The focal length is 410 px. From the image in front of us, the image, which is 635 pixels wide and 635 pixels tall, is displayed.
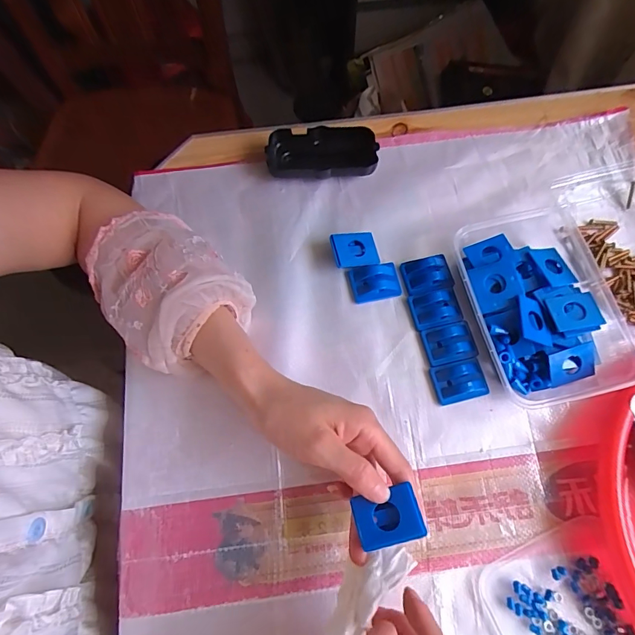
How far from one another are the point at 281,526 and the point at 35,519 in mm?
181

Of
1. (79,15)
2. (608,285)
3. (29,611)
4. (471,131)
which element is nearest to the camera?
(29,611)

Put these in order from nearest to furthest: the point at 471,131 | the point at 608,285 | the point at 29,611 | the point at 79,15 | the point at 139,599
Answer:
1. the point at 29,611
2. the point at 139,599
3. the point at 608,285
4. the point at 471,131
5. the point at 79,15

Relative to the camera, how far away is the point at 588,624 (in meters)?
0.299

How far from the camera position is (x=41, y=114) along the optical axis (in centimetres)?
136.3

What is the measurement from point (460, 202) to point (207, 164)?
274 mm

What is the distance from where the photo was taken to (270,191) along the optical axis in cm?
42.9

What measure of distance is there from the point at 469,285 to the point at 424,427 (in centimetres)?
12.7

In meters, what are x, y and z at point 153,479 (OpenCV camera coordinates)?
(-0.136, 0.135, 0.341)

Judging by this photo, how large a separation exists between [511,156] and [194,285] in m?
0.357

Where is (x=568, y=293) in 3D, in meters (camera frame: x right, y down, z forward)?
(0.220, -0.021, 0.358)

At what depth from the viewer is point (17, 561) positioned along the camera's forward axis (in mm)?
273

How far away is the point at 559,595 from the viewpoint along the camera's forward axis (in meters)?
0.304

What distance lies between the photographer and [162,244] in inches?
12.76

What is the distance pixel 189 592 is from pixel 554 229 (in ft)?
1.495

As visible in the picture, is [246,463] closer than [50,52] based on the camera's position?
Yes

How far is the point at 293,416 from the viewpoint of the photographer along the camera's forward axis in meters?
0.277

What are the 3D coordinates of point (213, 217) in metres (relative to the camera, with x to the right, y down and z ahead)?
(-0.111, -0.106, 0.435)

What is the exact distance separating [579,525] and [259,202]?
403mm

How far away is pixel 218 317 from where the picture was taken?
1.071 feet

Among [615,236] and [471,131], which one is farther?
[471,131]

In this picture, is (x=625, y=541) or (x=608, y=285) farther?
(x=608, y=285)

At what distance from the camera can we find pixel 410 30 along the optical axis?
1067 millimetres
